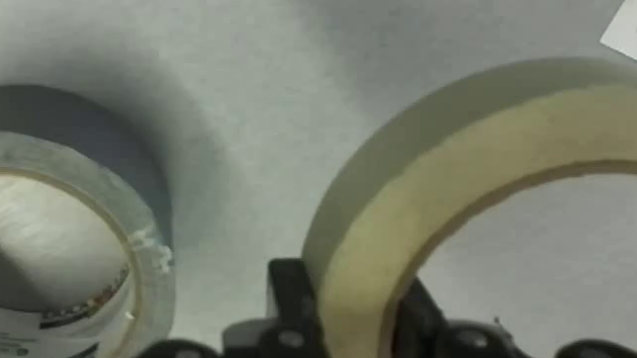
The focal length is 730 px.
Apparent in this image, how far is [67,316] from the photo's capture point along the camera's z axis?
0.257m

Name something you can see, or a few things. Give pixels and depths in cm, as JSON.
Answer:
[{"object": "cream tape", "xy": [555, 119], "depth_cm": 13.9}]

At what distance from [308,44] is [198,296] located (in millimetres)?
104

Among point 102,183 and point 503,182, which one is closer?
point 503,182

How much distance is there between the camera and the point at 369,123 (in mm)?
261

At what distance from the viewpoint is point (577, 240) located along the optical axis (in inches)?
11.81

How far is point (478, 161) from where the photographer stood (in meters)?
0.140

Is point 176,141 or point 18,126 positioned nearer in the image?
point 18,126

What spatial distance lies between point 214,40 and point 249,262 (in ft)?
0.281

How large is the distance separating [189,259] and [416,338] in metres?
0.145

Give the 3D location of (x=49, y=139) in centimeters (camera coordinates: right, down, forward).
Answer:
(-7.3, -1.1, 19.1)

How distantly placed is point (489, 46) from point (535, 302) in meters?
0.110

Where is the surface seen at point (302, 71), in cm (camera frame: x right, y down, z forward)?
(-0.6, -3.6, 24.9)

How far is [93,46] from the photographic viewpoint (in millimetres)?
230

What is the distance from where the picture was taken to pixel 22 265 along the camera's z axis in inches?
10.01

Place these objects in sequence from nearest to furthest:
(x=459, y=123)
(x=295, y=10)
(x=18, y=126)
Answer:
(x=459, y=123), (x=18, y=126), (x=295, y=10)

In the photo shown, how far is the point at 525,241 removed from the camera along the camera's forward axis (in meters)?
0.295

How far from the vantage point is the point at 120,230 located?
20.5 centimetres
